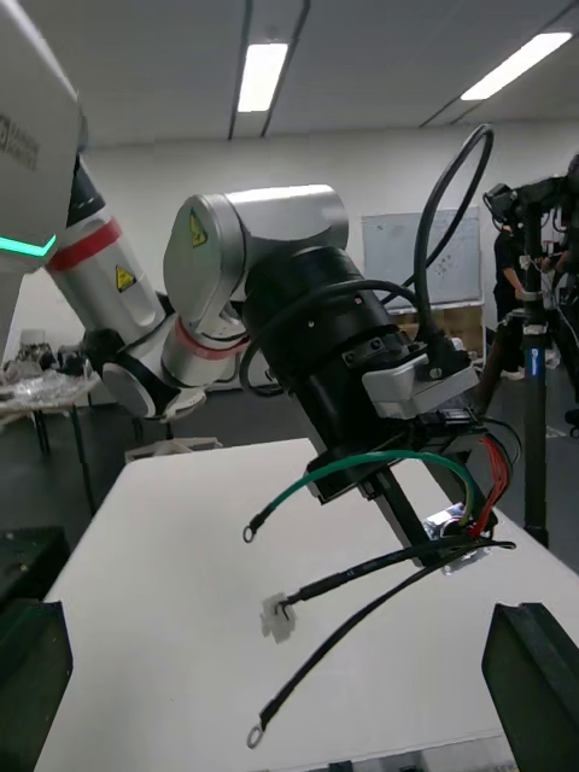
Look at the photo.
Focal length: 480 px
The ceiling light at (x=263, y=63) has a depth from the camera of 350.7 centimetres.
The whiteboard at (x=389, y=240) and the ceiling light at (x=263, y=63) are 172.8 centimetres apart.
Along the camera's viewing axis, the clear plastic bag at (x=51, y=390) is 252.3 centimetres out.
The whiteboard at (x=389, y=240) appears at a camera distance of 425.8 centimetres.
